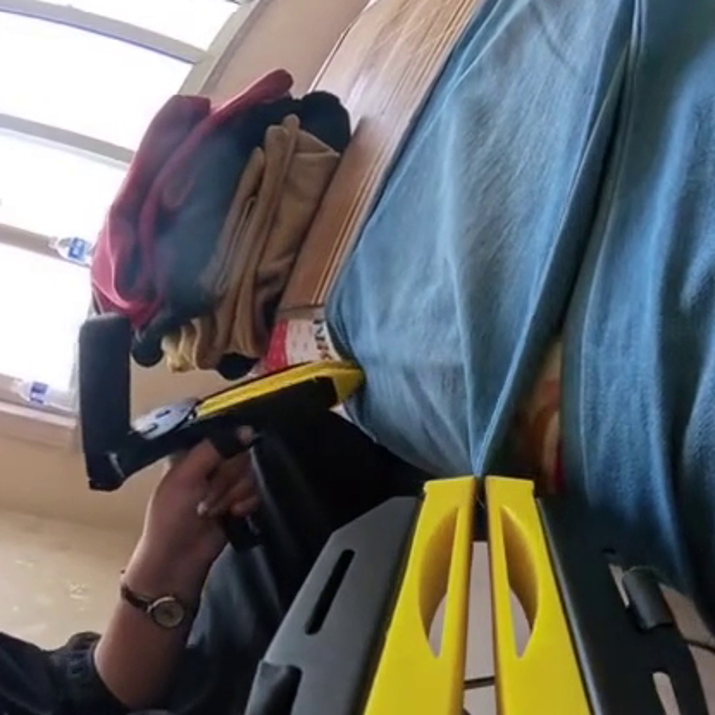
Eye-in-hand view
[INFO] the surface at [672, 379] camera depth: 0.117 metres
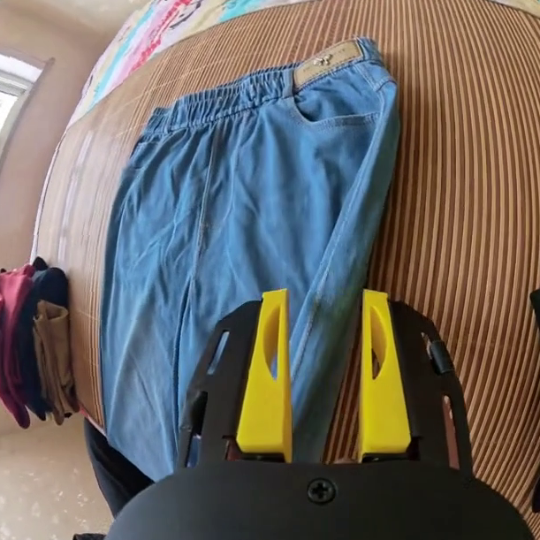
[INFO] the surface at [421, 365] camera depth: 0.067 metres
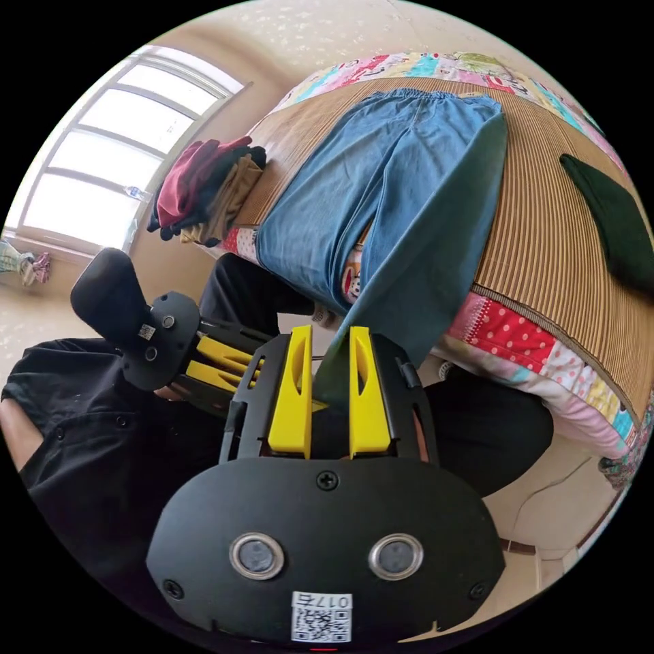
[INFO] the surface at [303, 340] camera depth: 0.103 metres
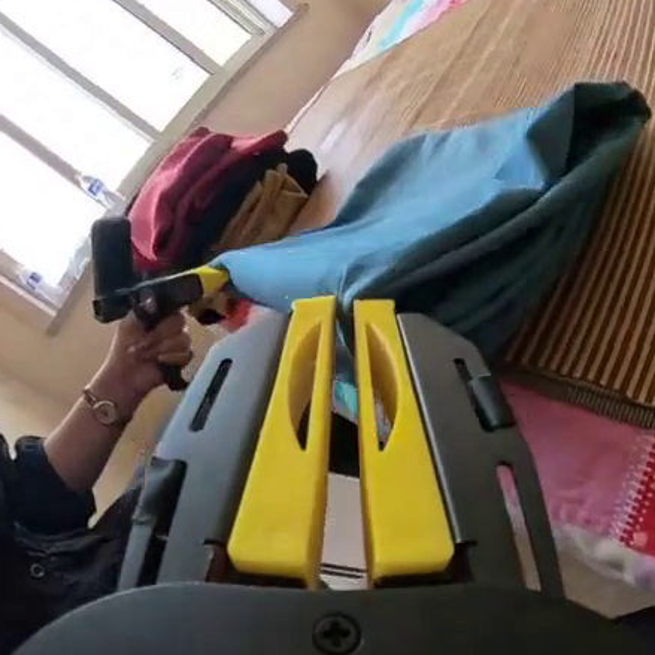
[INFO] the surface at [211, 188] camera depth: 0.642 metres
